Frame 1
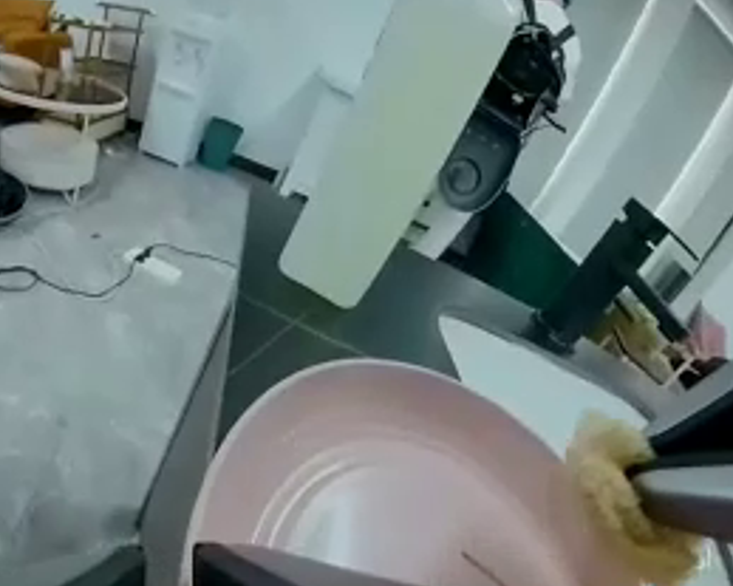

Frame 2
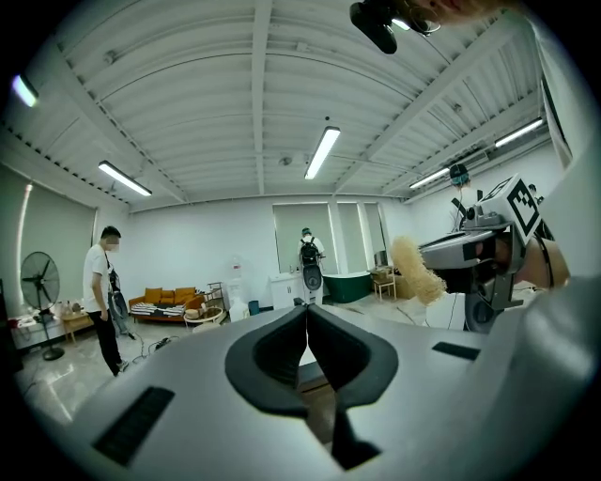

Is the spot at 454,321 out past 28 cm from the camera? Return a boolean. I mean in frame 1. True
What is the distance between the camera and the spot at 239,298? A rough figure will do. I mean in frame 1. Maybe 27 cm.
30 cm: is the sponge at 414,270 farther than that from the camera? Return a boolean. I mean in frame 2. False
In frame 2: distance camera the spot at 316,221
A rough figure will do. The depth is 381 cm.
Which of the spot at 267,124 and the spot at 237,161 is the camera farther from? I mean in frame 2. The more distant is the spot at 237,161.
